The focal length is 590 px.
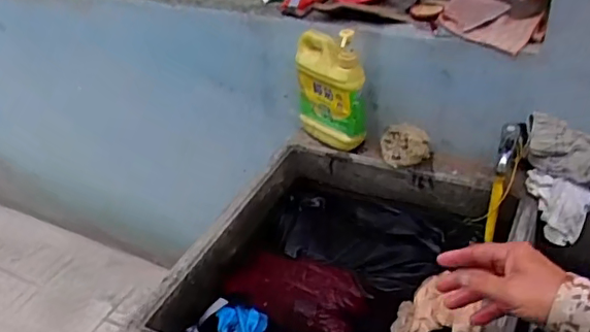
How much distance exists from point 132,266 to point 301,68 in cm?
116.6

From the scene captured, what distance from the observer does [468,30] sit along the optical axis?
3.388 feet

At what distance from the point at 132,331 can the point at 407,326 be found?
1.370 feet

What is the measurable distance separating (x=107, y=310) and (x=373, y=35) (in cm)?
129.3

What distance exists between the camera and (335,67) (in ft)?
3.56

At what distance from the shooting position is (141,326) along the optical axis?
866 millimetres

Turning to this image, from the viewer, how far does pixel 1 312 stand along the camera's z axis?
6.168 ft

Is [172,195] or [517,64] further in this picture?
[172,195]

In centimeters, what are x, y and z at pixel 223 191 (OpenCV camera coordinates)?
(-21.2, 7.5, 175.4)

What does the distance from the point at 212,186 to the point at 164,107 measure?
29.0 centimetres

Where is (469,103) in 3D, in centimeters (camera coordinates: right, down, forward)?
(31.0, -11.1, 105.2)

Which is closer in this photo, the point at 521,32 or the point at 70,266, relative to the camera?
the point at 521,32

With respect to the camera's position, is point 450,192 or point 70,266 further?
point 70,266

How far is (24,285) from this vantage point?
6.523ft

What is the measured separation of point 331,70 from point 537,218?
443mm

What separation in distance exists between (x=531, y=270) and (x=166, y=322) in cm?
59.7

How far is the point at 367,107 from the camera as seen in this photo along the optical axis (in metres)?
1.14

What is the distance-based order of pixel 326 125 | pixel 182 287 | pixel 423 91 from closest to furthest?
1. pixel 182 287
2. pixel 423 91
3. pixel 326 125

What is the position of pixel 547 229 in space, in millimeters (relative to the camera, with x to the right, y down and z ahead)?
(419, 106, 987)

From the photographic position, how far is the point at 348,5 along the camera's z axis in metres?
1.16

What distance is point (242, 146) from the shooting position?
157.4 centimetres

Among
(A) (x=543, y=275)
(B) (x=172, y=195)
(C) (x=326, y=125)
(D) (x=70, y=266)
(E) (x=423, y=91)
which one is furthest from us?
(D) (x=70, y=266)

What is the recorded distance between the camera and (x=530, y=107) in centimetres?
100.0
